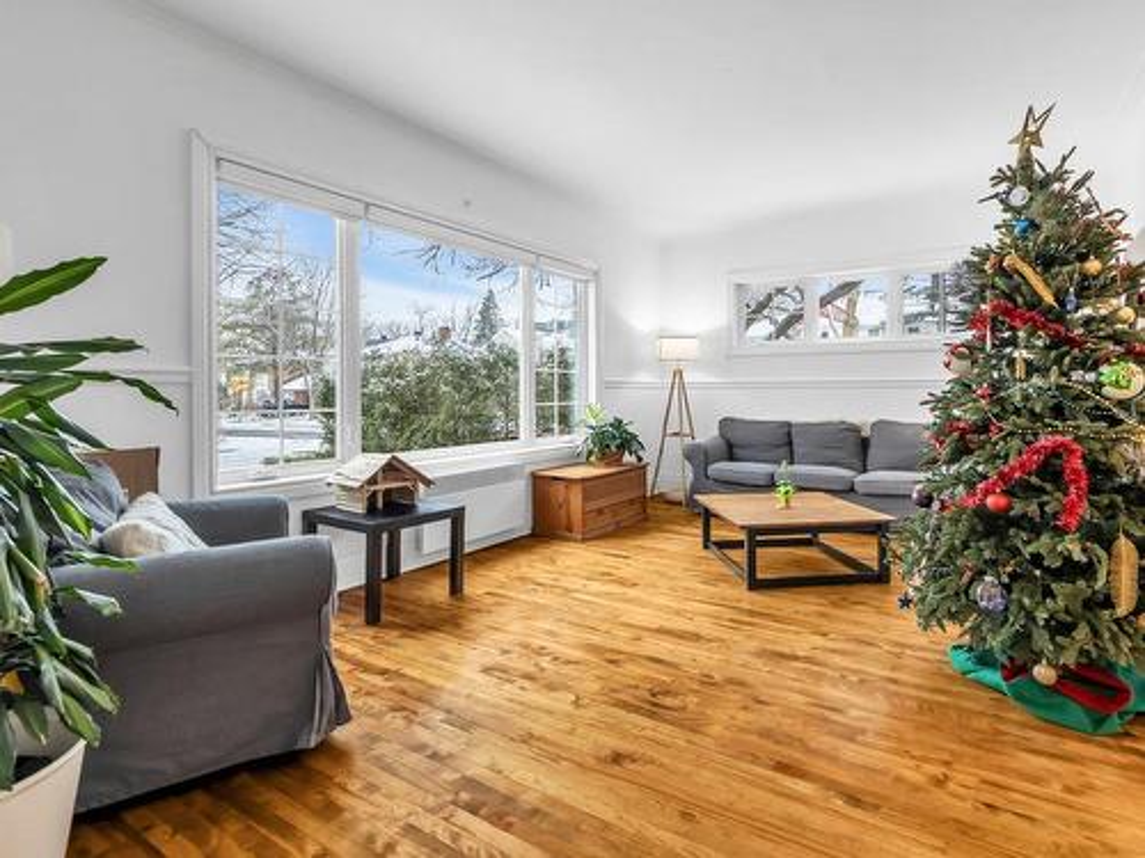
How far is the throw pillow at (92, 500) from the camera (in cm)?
204.5
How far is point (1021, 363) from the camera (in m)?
2.260
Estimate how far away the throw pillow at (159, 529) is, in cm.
180.5
